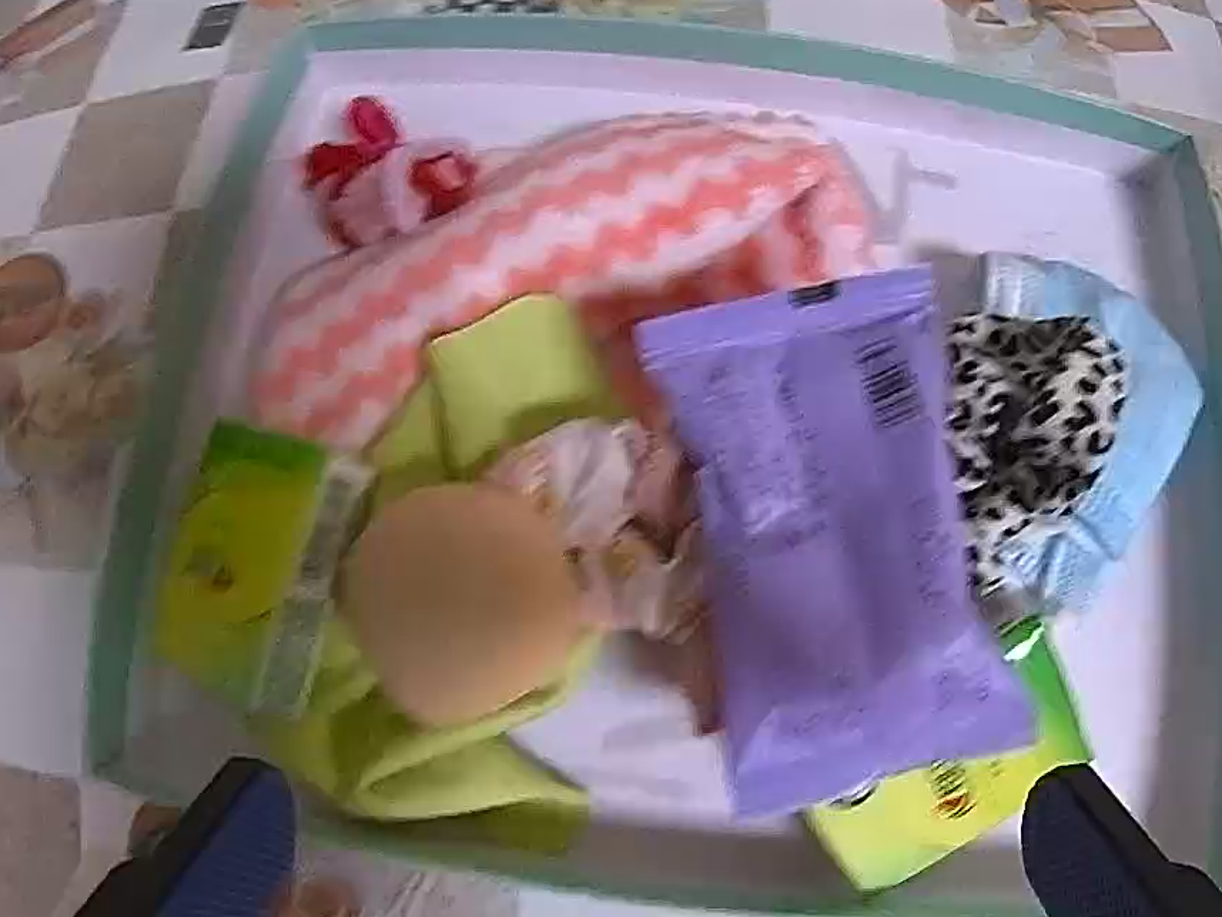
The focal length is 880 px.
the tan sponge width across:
0.05 m
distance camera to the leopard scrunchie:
0.17 m
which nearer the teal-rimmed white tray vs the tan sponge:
the tan sponge
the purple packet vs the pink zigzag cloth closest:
the purple packet
